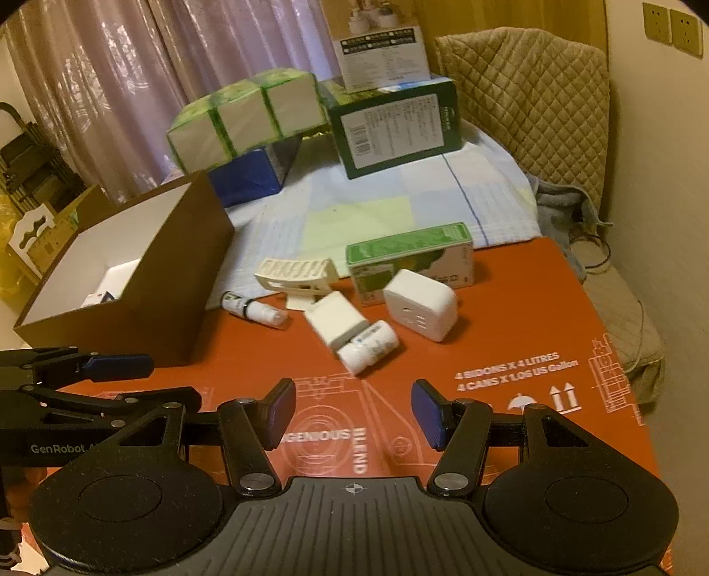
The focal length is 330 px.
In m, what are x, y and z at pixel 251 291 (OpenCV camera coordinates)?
(-0.123, -0.019, 0.383)

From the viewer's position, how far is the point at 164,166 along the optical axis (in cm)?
146.7

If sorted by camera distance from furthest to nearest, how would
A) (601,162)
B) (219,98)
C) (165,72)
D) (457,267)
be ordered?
(165,72) > (601,162) > (219,98) > (457,267)

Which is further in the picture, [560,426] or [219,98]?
[219,98]

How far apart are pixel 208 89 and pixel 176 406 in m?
1.615

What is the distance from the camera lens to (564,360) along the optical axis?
23.6cm

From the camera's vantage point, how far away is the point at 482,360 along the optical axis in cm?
26.0

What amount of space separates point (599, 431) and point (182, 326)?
0.417 meters

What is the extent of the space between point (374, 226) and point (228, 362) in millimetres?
237

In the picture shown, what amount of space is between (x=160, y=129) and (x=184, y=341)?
5.138 ft

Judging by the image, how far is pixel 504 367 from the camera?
9.82 inches

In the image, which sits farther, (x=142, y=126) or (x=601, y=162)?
(x=142, y=126)

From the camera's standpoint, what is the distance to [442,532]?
1.73 inches

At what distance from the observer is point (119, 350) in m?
0.320

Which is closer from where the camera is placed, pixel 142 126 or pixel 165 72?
pixel 165 72

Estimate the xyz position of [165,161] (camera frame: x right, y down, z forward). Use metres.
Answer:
(-1.010, -0.783, 1.442)

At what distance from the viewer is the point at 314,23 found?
3.234ft

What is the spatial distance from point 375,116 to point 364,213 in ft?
0.514

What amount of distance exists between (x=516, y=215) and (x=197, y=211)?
405 millimetres

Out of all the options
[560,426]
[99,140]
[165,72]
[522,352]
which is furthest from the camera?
[99,140]

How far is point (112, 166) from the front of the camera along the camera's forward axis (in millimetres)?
1383

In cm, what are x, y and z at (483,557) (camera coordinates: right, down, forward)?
(2.0, 3.9, 3.7)

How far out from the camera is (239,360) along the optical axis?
1.068ft
